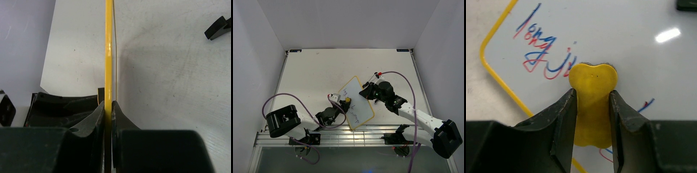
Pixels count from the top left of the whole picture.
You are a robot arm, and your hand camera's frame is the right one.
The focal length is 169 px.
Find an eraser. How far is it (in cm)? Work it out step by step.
Location: (592, 81)
Edge pixels: (586, 145), (594, 65)
Size in pixels = sqrt((594 - 586)^2 + (145 - 65)^2) = 80 px
Real size: about 6.7 cm
Depth = focal length * real size / size in pixels = 169 * 6.7 / 80 = 14.2 cm
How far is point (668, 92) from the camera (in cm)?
15.0
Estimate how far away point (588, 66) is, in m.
0.134
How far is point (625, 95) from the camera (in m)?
0.158
